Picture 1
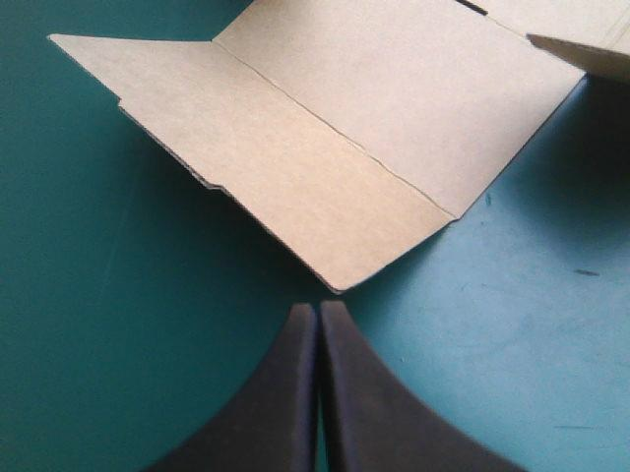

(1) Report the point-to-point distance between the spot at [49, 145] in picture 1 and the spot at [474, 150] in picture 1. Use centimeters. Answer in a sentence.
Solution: Taking depth into account, the spot at [49, 145] in picture 1 and the spot at [474, 150] in picture 1 are 24.5 cm apart.
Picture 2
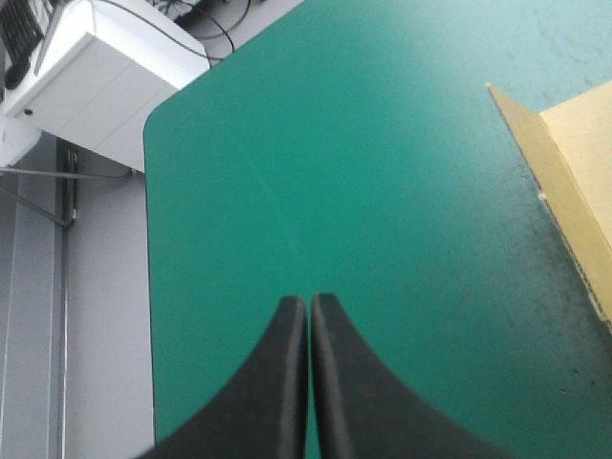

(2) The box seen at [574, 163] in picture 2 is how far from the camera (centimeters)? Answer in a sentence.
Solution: The range from the camera to the box seen at [574, 163] in picture 2 is 33.6 cm.
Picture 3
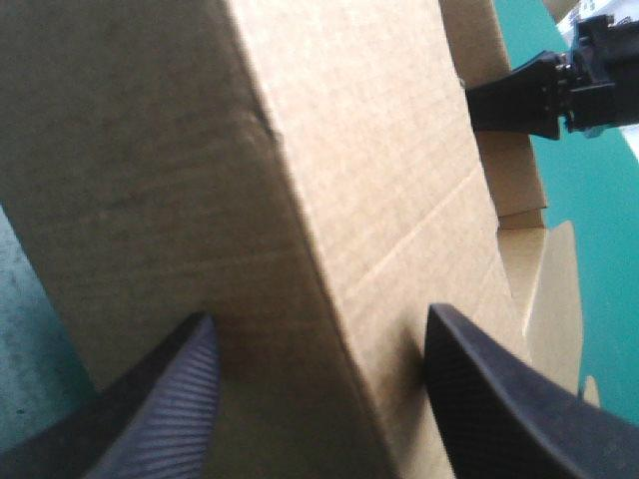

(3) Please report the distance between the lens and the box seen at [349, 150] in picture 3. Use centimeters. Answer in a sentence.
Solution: The camera is separated from the box seen at [349, 150] in picture 3 by 11.6 cm.
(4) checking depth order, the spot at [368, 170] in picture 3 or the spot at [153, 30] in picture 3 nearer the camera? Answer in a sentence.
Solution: Of the spot at [368, 170] in picture 3 and the spot at [153, 30] in picture 3, the shallower in depth is the spot at [153, 30] in picture 3.
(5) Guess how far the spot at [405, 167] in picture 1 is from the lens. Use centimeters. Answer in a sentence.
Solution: The spot at [405, 167] in picture 1 lies at roughly 25.2 cm from the camera.
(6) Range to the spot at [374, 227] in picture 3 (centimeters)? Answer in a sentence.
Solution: As far as I can tell, the spot at [374, 227] in picture 3 is 12.0 cm from the camera.
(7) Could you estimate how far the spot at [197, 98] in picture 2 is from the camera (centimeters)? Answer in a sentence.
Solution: The depth of the spot at [197, 98] in picture 2 is 61.4 cm.
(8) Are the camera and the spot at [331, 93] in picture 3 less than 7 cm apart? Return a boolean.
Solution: False
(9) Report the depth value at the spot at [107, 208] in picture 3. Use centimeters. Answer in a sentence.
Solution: The depth of the spot at [107, 208] in picture 3 is 11.8 cm.
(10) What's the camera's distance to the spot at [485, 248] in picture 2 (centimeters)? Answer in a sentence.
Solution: From where the picture was taken, the spot at [485, 248] in picture 2 is about 34.6 cm away.
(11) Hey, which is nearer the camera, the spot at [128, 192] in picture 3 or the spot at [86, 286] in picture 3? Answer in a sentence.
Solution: Between the spot at [128, 192] in picture 3 and the spot at [86, 286] in picture 3, the one more in the foreground is the spot at [128, 192] in picture 3.
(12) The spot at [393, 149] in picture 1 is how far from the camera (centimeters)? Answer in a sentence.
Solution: From the lens, the spot at [393, 149] in picture 1 is about 25.7 cm away.
